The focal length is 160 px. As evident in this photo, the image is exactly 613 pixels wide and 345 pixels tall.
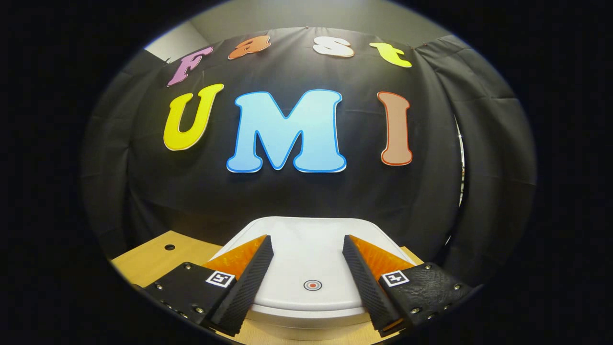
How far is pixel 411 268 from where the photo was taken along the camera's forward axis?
0.065 m

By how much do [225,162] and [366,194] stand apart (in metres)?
0.459

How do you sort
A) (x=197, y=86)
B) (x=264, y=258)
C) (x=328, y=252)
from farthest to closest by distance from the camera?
(x=197, y=86) > (x=328, y=252) > (x=264, y=258)

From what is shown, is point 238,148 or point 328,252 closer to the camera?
point 328,252

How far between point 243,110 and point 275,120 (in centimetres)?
12.1

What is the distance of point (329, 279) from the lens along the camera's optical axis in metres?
0.111

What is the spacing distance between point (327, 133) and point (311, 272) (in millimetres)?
377

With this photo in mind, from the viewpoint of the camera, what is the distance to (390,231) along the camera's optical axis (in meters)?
0.503

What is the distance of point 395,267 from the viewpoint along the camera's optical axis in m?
0.079

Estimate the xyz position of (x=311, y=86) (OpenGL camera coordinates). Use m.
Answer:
(0.008, 0.332, -0.412)

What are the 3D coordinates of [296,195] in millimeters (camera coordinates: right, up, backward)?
(-34, -60, -435)

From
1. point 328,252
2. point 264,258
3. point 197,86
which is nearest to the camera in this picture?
point 264,258

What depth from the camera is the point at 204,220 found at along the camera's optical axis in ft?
1.473

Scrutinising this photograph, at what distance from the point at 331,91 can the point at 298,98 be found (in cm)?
10.8

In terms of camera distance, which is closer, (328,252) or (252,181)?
(328,252)

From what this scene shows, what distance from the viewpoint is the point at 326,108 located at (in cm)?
40.4

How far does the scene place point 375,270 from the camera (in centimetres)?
8.1

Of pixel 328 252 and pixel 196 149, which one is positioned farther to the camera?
pixel 196 149

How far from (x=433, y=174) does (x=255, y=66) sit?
2.770ft

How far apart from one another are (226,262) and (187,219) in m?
0.573

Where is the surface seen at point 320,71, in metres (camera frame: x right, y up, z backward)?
(0.041, 0.423, -0.413)

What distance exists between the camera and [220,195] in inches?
16.98

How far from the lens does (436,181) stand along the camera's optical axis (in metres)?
0.450
